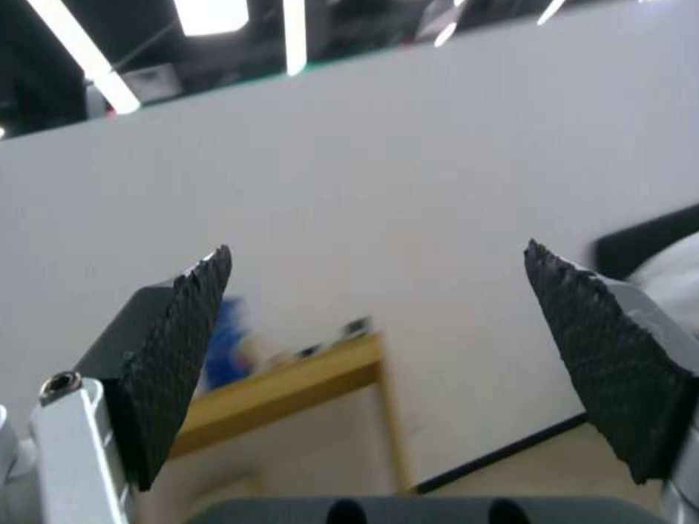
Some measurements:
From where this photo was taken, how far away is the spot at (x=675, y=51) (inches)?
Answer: Estimated at 100.2 in.
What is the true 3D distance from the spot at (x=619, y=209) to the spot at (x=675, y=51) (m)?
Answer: ~1.012 m
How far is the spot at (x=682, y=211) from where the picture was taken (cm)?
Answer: It's 233.8 cm away.
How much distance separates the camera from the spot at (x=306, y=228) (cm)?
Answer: Roughly 218.3 cm.
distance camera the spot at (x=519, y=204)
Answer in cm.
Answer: Around 235.7 cm.
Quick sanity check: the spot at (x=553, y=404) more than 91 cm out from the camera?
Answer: Yes
